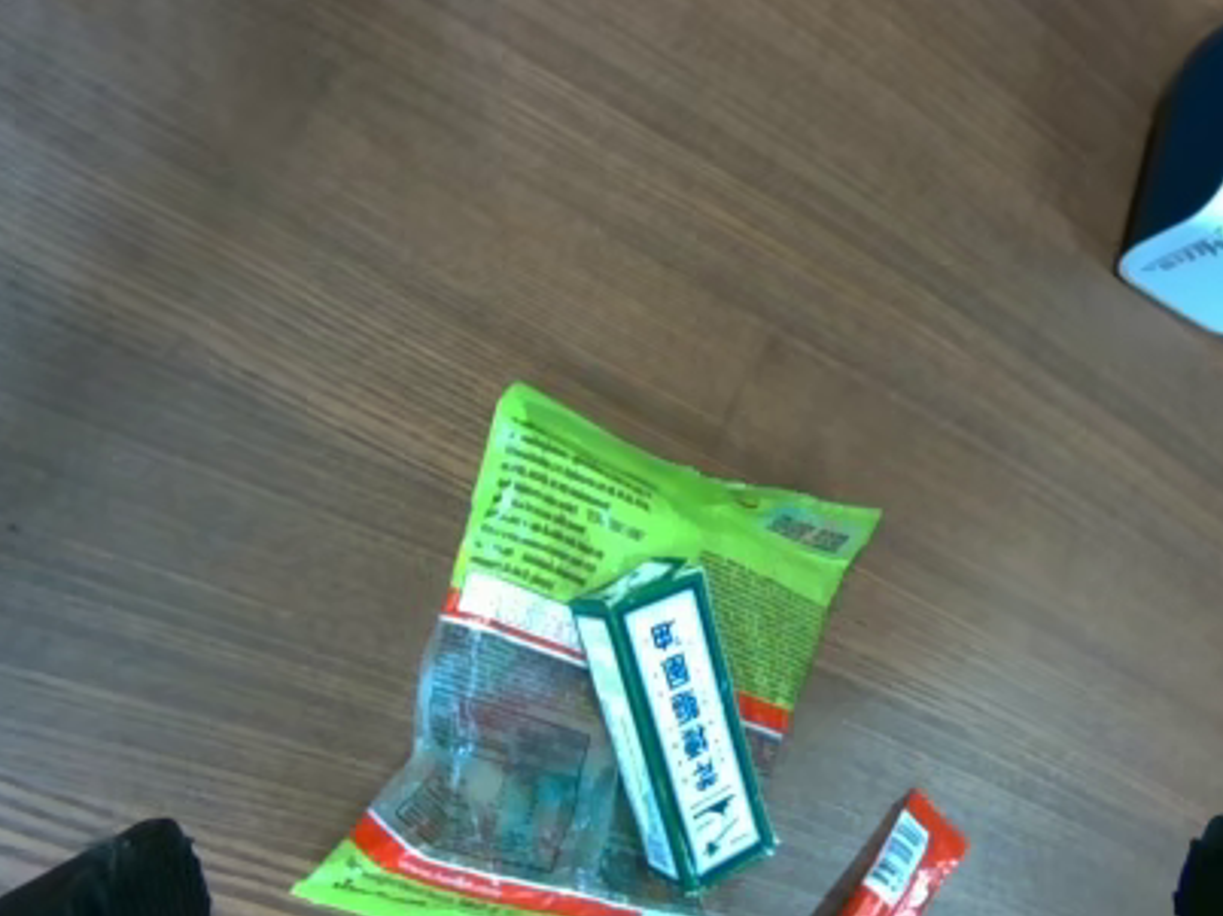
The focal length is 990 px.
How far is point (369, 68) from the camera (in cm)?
30.0
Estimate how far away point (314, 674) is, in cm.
29.2
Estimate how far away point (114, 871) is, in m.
0.08
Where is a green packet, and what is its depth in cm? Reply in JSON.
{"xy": [491, 856], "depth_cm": 28.2}
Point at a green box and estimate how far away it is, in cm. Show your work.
Pixel: (646, 622)
Edges: (631, 573), (722, 877)
Size in the image = sqrt((722 - 631)^2 + (877 - 573)^2) = 317 px
Physical size: about 9.6 cm
Distance = focal length * physical size / size in the image = 990 * 9.6 / 317 = 30.0 cm
